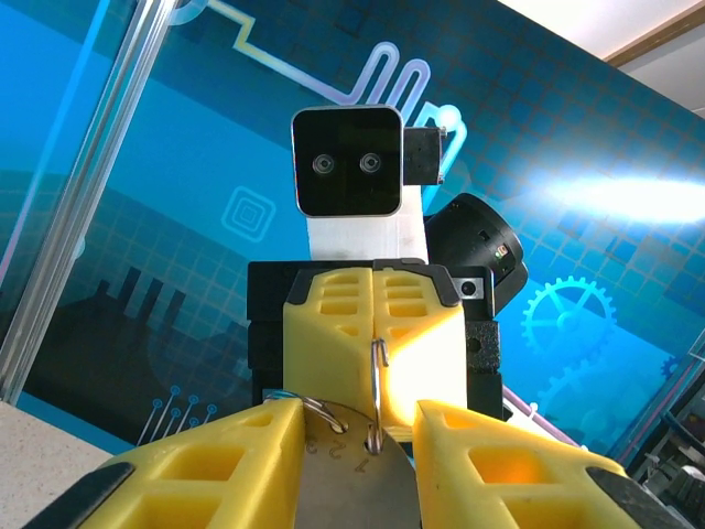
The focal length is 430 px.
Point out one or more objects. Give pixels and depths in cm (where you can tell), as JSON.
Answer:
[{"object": "keyring", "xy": [377, 388]}, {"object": "round grey metal tag", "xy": [346, 468], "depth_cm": 9.2}]

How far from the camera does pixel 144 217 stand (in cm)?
70.6

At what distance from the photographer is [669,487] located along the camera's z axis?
72.0cm

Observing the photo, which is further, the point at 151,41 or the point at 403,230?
the point at 151,41

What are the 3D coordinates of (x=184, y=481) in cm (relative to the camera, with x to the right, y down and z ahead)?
(-2.4, 3.1, 6.0)

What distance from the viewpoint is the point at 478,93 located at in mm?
645

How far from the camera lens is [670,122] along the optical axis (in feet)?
2.097

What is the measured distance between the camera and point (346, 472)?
9.2cm

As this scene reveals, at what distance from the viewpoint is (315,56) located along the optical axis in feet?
2.125

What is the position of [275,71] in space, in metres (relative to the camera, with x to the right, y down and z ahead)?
(-0.117, -0.295, 0.654)

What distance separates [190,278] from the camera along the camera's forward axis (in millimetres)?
722

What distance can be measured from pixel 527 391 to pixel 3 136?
0.846 metres

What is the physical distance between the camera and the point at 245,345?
29.10 inches

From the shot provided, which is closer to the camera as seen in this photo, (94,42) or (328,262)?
(328,262)

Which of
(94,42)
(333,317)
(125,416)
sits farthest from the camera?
(125,416)

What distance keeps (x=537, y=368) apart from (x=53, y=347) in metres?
0.845

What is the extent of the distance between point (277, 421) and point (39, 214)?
741mm

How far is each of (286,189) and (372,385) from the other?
0.622m
